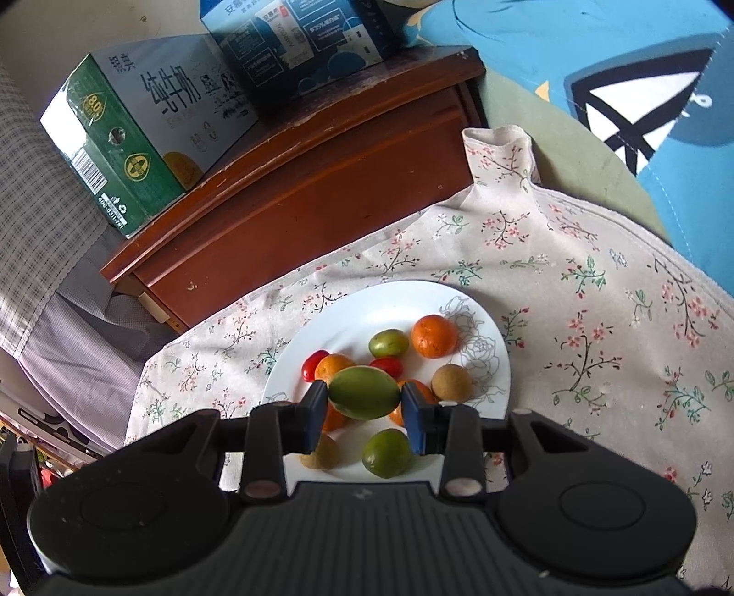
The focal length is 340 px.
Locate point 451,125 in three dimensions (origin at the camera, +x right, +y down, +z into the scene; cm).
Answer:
(8.9, -18.4, 30.0)

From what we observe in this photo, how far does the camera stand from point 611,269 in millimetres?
197

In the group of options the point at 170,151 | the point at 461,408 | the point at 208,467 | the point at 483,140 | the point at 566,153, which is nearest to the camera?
the point at 208,467

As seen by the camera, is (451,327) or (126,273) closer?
(451,327)

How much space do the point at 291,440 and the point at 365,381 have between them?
49mm

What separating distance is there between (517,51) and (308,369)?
0.298 metres

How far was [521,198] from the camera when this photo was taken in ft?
0.981

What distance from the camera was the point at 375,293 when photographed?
312 millimetres

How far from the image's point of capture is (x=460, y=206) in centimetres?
35.2

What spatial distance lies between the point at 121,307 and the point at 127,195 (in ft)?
1.087

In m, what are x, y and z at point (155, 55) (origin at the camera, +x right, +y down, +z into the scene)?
(-0.247, -0.303, 0.265)

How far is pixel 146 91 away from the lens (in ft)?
0.826

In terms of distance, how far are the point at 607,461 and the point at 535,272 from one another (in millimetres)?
227

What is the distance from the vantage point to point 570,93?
0.145 meters

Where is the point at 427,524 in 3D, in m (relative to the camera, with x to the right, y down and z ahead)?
(0.011, 0.035, 0.047)

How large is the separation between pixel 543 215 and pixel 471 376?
171mm

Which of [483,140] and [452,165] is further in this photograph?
[452,165]

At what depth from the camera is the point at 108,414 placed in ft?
1.794

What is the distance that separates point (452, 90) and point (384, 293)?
0.211 meters

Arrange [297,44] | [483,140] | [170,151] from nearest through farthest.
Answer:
[483,140], [170,151], [297,44]

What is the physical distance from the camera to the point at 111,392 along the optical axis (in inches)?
21.30

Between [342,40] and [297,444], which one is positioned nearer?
[297,444]

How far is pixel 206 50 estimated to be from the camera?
0.376 m
